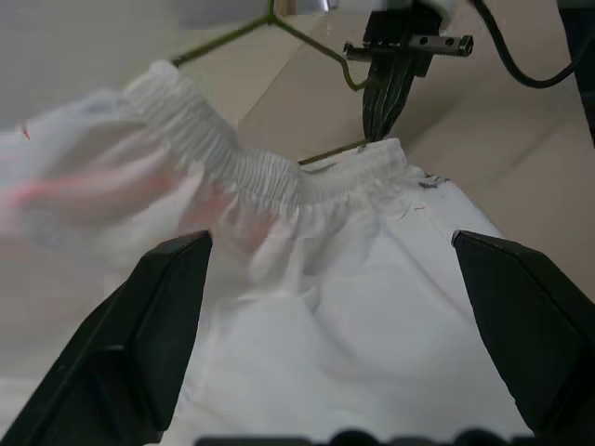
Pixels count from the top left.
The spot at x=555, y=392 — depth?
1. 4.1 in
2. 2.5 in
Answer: 2. 2.5 in
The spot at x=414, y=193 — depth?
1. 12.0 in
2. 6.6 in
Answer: 1. 12.0 in
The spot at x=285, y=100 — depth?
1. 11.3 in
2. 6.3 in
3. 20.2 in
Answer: 3. 20.2 in
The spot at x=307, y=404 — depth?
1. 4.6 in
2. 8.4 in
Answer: 2. 8.4 in
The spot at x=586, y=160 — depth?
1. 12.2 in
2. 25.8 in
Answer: 1. 12.2 in
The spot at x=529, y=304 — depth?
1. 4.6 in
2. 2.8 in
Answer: 2. 2.8 in
